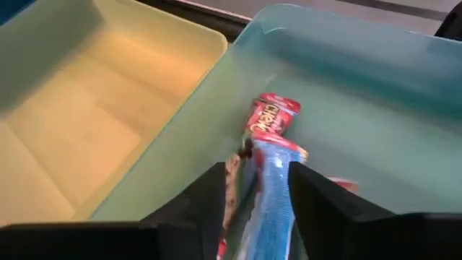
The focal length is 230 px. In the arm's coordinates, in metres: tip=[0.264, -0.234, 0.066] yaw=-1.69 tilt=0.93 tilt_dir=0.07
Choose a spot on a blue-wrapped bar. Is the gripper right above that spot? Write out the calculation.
Blue-wrapped bar: pixel (271, 188)
Going straight down, the gripper lands at: (270, 197)
Error right in the picture ≈ 0.001 m
Error up in the picture ≈ 0.005 m
Picture right, in the arm's axes = (cos(yaw), sin(yaw)) = (cos(-1.69), sin(-1.69)) = (-0.119, -0.993)
Picture up, in the arm's axes = (-sin(yaw), cos(yaw)) = (0.993, -0.119)
Move = error right × picture right + error up × picture up = 0.001 × (-0.119, -0.993) + 0.005 × (0.993, -0.119) = (0.005, -0.002) m
New position = tip + move = (0.264, -0.234) + (0.005, -0.002) = (0.269, -0.236) m
Length of the move = √(0.005² + (-0.002)²) = 0.005 m
Lined up (within 0.02 m)? 0.005 < 0.02, so yes
